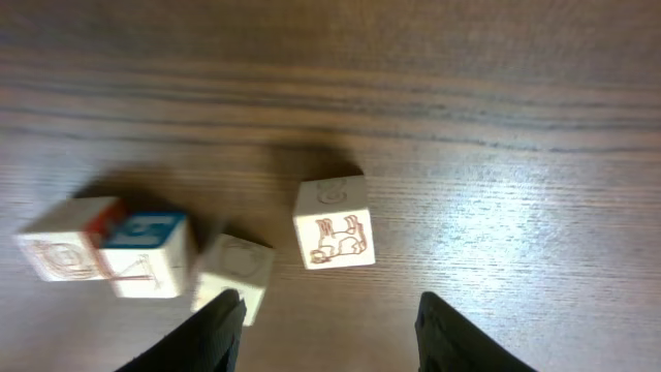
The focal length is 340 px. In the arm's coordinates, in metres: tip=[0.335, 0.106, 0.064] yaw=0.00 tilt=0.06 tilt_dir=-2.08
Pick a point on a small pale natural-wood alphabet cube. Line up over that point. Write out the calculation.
Small pale natural-wood alphabet cube: pixel (332, 212)
Spot straight below the gripper: (331, 221)
Error right in the picture ≈ 0.000 m
Error up in the picture ≈ 0.004 m
Picture right, in the arm's axes = (cos(yaw), sin(yaw)) = (cos(0.00), sin(0.00)) = (1.000, 0.000)
Picture up, in the arm's axes = (-sin(yaw), cos(yaw)) = (0.000, 1.000)
Move = error right · picture right + error up · picture up = 0.000 · (1.000, 0.000) + 0.004 · (0.000, 1.000) = (0.000, 0.004) m
Goal = tip + move = (0.335, 0.106) + (0.000, 0.004) = (0.335, 0.110) m
Distance to move = √(0.000² + 0.004²) = 0.004 m
Lined up already (within 0.02 m)? 0.004 < 0.02, so yes
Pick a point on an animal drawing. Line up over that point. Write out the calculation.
Animal drawing: pixel (341, 243)
Spot straight below the gripper: (331, 221)
Error right in the picture ≈ 0.004 m
Error up in the picture ≈ -0.011 m
Picture right, in the arm's axes = (cos(yaw), sin(yaw)) = (cos(0.00), sin(0.00)) = (1.000, 0.000)
Picture up, in the arm's axes = (-sin(yaw), cos(yaw)) = (0.000, 1.000)
Move = error right · picture right + error up · picture up = 0.004 · (1.000, 0.000) + (-0.011) · (0.000, 1.000) = (0.004, -0.011) m
Goal = tip + move = (0.335, 0.106) + (0.004, -0.011) = (0.339, 0.095) m
Distance to move = √(0.004² + (-0.011)²) = 0.012 m
Lined up already (within 0.02 m)? 0.012 < 0.02, so yes
